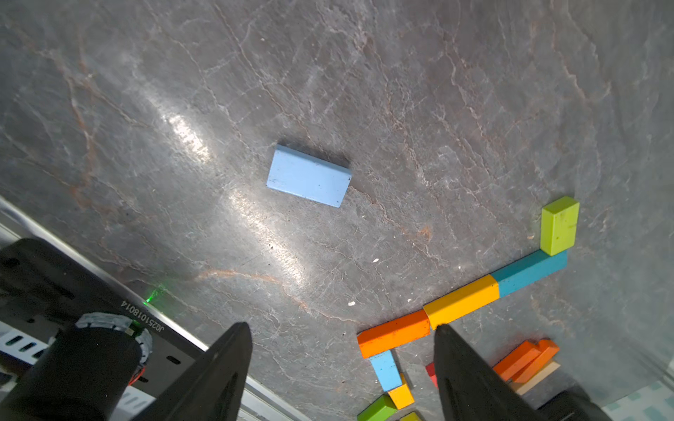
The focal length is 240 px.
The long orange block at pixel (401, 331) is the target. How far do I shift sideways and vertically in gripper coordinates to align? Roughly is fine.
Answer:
In the end effector's frame, pointing the fingers straight at the long orange block at pixel (401, 331) calls for a shift of 7 cm right and 16 cm down.
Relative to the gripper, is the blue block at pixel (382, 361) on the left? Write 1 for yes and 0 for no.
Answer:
0
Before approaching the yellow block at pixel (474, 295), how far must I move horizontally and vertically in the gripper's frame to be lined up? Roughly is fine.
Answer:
In the gripper's frame, pointing the fingers straight at the yellow block at pixel (474, 295) calls for a shift of 16 cm right and 13 cm down.
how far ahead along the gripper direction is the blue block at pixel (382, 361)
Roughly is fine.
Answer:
12 cm along the approach axis.
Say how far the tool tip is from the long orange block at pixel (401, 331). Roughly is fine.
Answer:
Looks like 22 cm.
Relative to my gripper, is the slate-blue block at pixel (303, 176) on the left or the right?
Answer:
The slate-blue block at pixel (303, 176)? left.
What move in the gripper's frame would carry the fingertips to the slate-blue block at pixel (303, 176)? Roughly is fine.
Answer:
The fingertips will meet the slate-blue block at pixel (303, 176) after a gripper-frame move of 3 cm left, 3 cm up and 10 cm forward.
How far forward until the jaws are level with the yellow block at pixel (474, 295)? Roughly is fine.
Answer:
Approximately 14 cm.
